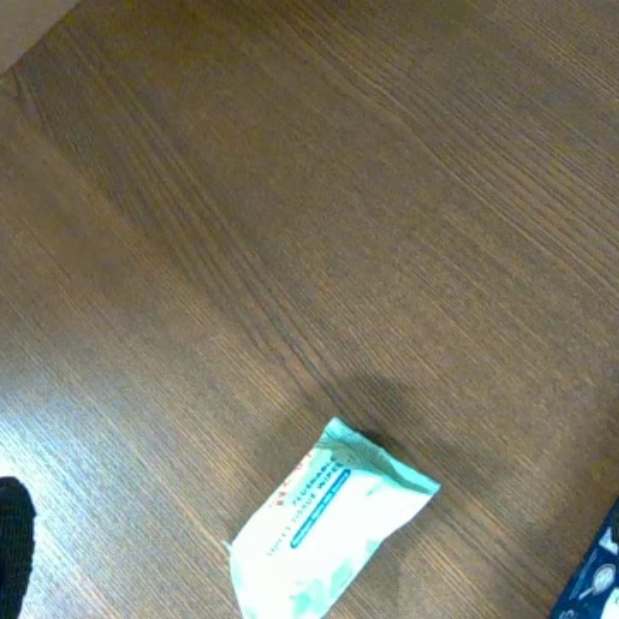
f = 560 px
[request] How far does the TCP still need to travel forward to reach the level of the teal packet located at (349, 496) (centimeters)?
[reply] 14.6 centimetres more.
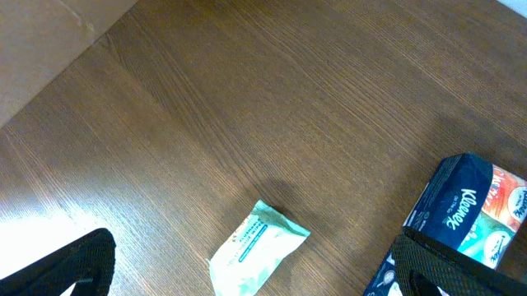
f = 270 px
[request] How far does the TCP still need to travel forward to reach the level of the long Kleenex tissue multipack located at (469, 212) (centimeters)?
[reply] 13.4 centimetres more.
